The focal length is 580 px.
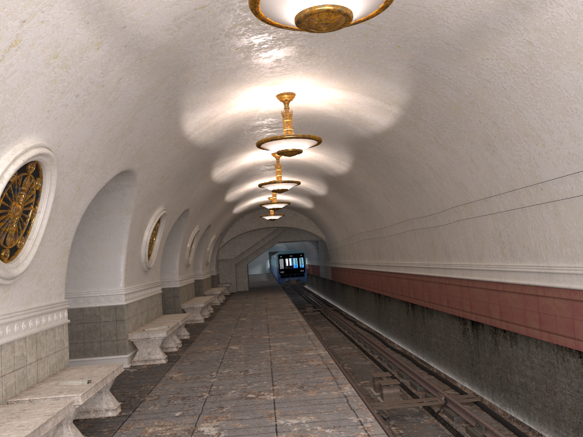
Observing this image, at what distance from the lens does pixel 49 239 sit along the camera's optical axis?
5834mm

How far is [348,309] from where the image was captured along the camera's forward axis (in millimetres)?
24321

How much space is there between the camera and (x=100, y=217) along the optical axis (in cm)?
890

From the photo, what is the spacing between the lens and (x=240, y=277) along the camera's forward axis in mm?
30089

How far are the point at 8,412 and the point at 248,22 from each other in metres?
4.15

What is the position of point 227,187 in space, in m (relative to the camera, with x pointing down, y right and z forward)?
(-0.87, -1.80, 16.35)

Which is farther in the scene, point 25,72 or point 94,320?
point 94,320

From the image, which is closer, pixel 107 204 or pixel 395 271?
pixel 107 204

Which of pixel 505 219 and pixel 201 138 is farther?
pixel 201 138

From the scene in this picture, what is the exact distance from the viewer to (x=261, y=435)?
16.6 feet

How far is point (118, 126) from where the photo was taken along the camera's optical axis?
250 inches

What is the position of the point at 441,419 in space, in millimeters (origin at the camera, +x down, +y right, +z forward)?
(3072, 2282, 8814)

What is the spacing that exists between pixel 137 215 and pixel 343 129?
400 cm

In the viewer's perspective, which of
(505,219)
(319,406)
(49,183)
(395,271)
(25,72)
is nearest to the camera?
(25,72)

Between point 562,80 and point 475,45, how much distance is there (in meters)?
0.92

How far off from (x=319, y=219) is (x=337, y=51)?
60.8 feet

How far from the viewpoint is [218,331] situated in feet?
42.7

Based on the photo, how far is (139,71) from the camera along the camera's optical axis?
5.68 meters

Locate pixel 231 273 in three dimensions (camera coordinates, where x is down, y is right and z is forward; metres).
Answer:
(2.77, -3.01, 29.28)

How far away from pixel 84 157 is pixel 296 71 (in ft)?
10.2

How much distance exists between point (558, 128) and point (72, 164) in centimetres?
484

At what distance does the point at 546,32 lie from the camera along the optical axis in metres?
4.82

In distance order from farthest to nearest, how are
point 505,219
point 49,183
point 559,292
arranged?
point 505,219 > point 559,292 > point 49,183
